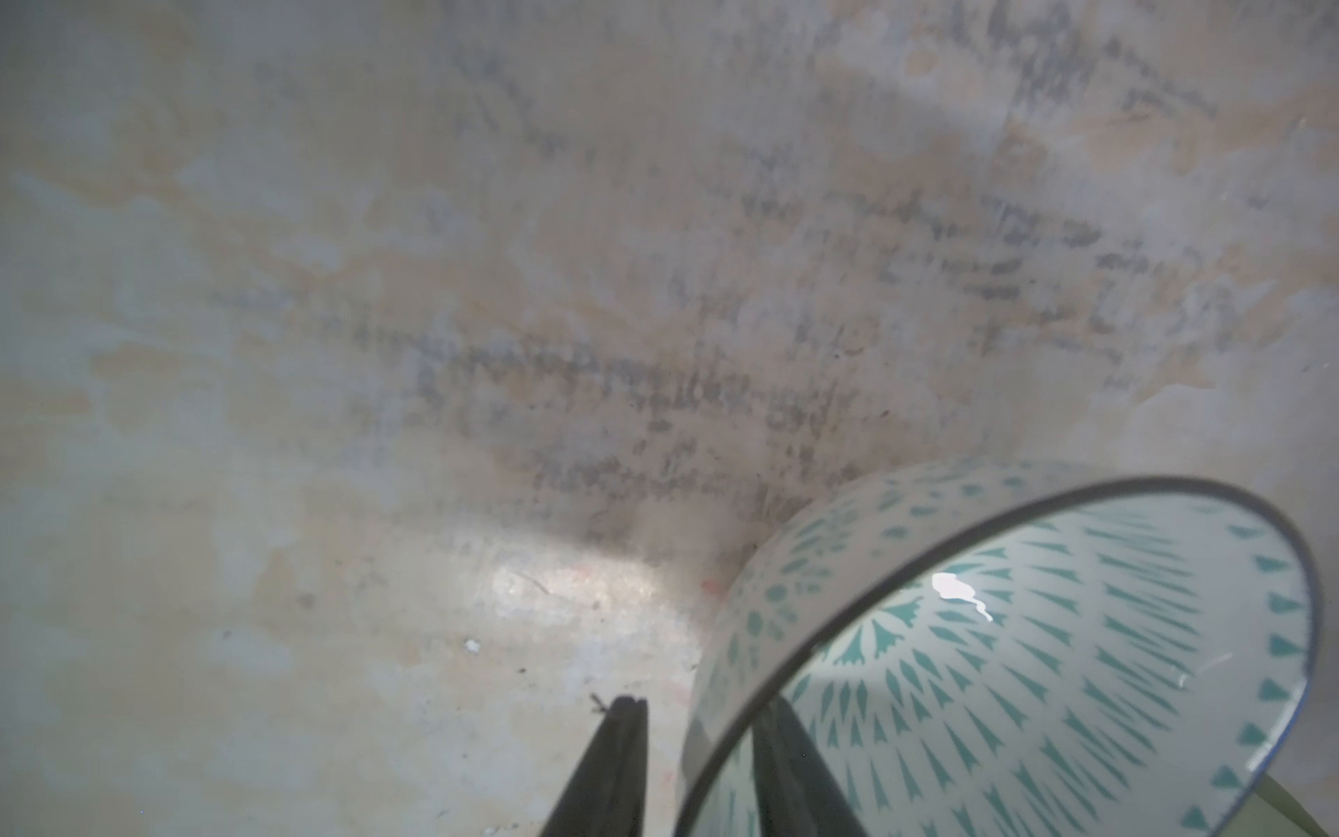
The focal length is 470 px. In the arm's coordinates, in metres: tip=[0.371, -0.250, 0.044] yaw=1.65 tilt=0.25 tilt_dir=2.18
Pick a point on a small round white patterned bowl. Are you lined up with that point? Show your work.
Small round white patterned bowl: at (1029, 640)
Spot straight below the gripper: (660, 612)
Offset right in the image ~ 0.087 m
Offset up in the image ~ -0.002 m
Image right, in the arm's axes = (cos(yaw), sin(yaw)) = (cos(1.65), sin(1.65)) = (-0.079, 0.997)
Image up, in the arm's axes = (-sin(yaw), cos(yaw)) = (-0.997, -0.079)
Move = offset right * image right + offset up * image up = 0.087 * (-0.079, 0.997) + (-0.002) * (-0.997, -0.079) = (-0.005, 0.087) m
New position = tip + move = (0.371, -0.250) + (-0.005, 0.087) = (0.366, -0.163) m
Length of the move = sqrt((-0.005)**2 + 0.087**2) = 0.087 m
Lined up (within 0.02 m)? 0.087 >= 0.02, so no
